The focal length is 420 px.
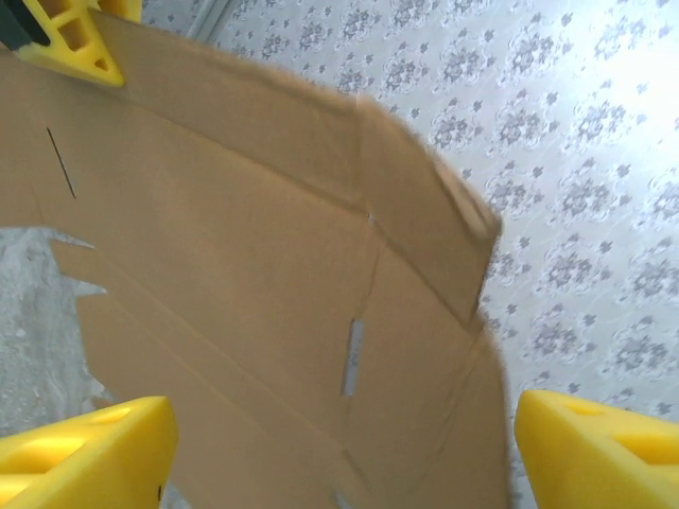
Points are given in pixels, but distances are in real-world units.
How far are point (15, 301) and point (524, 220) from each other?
666 mm

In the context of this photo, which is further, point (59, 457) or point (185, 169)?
point (185, 169)

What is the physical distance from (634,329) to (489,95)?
327 mm

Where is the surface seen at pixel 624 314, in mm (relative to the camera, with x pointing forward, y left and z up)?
(466, -322, -67)

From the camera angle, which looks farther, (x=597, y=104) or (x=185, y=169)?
(x=597, y=104)

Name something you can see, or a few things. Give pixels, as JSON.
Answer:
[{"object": "cardboard", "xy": [243, 265]}]

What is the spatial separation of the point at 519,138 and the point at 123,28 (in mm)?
471

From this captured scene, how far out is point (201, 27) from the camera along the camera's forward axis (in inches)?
30.34

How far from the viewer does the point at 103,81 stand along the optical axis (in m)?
0.183

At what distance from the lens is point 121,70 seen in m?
0.182

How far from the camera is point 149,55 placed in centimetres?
16.1

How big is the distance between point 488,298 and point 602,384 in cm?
16.1

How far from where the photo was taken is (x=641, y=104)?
442 mm

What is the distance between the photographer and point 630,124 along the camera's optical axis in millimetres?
448

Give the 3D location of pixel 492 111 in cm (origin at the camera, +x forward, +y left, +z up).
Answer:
(52.7, -19.4, 18.3)

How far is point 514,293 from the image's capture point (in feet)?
1.739

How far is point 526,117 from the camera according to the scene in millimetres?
505

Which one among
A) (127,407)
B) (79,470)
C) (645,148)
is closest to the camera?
(79,470)
